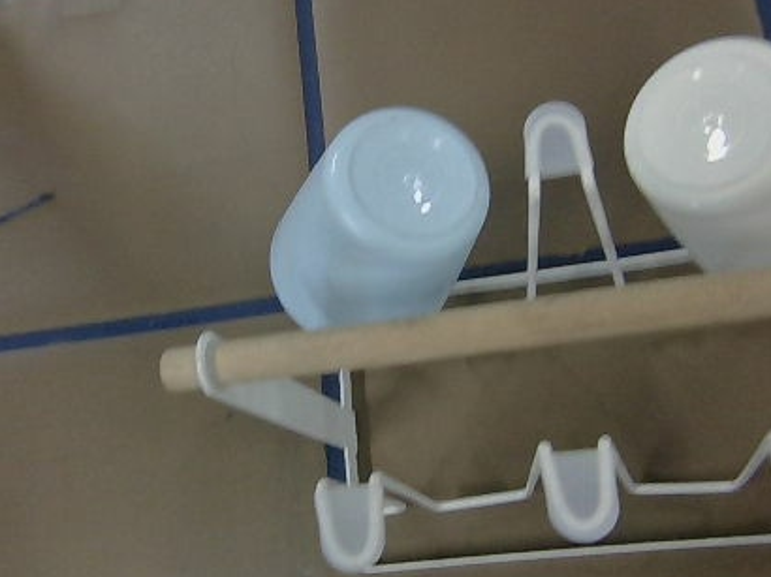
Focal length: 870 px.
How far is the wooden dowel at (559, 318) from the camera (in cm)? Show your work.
Real span ≈ 1.4 cm
Endpoints: (557, 295), (563, 344)
Span in the image = √((563 - 557)² + (344 - 295)²) = 49 px
Distance from the camera = focal length × real span / span in the image = 870 × 1.4 / 49 = 24.9 cm
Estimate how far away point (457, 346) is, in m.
0.25
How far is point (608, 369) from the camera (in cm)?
40.7
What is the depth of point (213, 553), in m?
0.43
